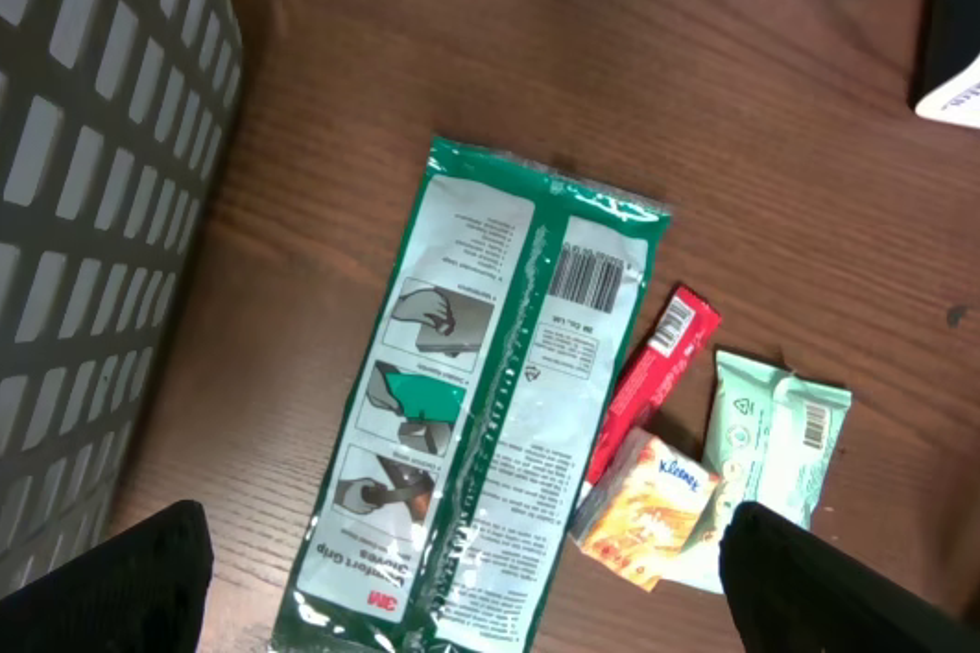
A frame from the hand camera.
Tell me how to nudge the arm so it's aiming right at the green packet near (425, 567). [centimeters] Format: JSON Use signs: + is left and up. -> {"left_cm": 2.1, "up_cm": -18.6}
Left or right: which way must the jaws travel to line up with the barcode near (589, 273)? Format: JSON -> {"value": "right"}
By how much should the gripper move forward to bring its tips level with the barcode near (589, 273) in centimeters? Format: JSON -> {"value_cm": 23.5}
